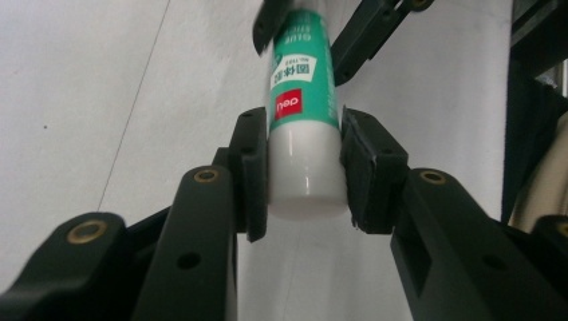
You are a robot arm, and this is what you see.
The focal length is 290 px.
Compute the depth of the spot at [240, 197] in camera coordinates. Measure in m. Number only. 0.071
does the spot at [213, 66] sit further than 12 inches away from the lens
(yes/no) no
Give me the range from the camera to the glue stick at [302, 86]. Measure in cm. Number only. 8.3
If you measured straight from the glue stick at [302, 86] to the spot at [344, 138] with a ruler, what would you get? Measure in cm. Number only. 2.0
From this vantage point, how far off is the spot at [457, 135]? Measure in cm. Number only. 16.3
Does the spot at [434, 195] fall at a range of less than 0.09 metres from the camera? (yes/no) yes
